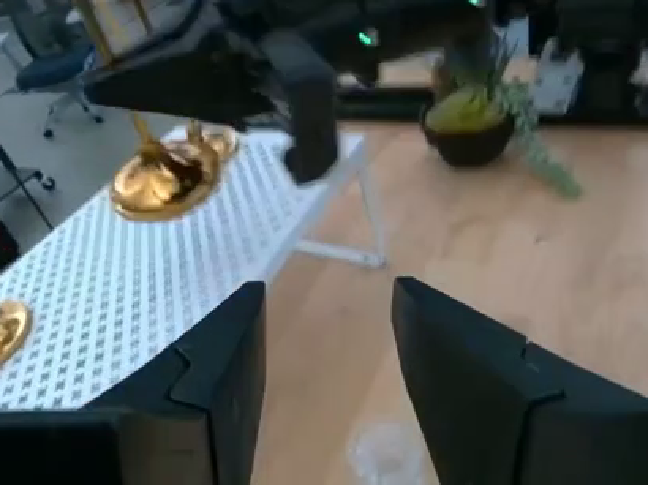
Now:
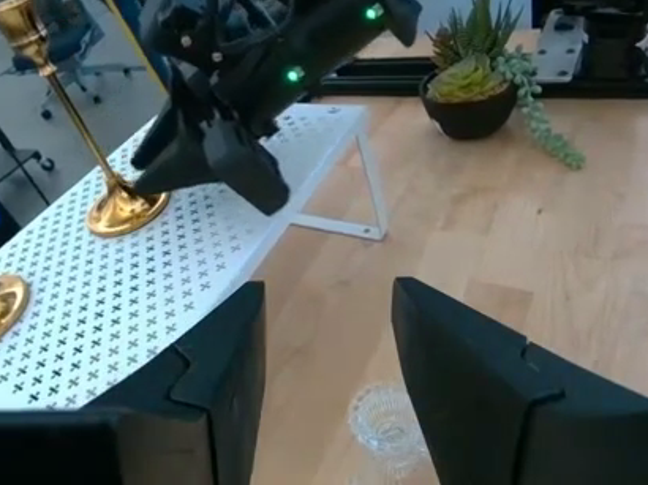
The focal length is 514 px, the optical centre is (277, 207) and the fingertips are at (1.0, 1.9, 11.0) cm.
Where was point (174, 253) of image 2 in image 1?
[175, 283]
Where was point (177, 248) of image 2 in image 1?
[178, 278]
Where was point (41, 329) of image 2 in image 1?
[43, 357]
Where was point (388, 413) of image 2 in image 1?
[387, 445]
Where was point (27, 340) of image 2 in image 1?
[28, 368]
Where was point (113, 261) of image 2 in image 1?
[114, 289]
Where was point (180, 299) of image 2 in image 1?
[181, 329]
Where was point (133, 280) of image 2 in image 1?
[134, 309]
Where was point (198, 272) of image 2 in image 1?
[199, 303]
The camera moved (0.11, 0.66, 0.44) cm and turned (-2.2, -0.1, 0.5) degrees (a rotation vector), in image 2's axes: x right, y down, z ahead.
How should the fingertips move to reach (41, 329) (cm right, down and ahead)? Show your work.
Same point in image 1: (43, 357)
Lens distortion: small
Corrected for the turn = (43, 357) rotated by (2.2, 0.1, -0.5) degrees = (48, 338)
Disparity in y = 338 - 329 = 9 px, too small to triangulate
Depth by eye ≈ 30.9 cm
Right of the camera = (x - centre x) * depth / focal length = (41 - 277) * 30.9 / 514 = -14.2 cm
Down from the camera = (y - centre y) * depth / focal length = (329 - 207) * 30.9 / 514 = 7.3 cm
Offset = (right, down, depth) - fingertips = (-14.2, 7.3, 30.9) - (1.0, 1.9, 11.0) = (-15.2, 5.4, 19.9) cm
Is that point where the fingertips would close? no
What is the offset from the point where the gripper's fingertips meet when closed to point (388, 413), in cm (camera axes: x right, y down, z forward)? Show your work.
Same point in image 1: (387, 445)
Lens distortion: small
Corrected for the turn = (387, 445) rotated by (2.2, 0.1, -0.5) degrees = (388, 421)
Disparity in y = 421 - 413 = 8 px, too small to triangulate
Depth by eye ≈ 26.1 cm
Right of the camera ≈ 5.7 cm
Down from the camera ≈ 10.6 cm
Offset = (right, down, depth) - fingertips = (5.7, 10.6, 26.1) - (1.0, 1.9, 11.0) = (4.7, 8.7, 15.1) cm
Is that point where the fingertips would close? no
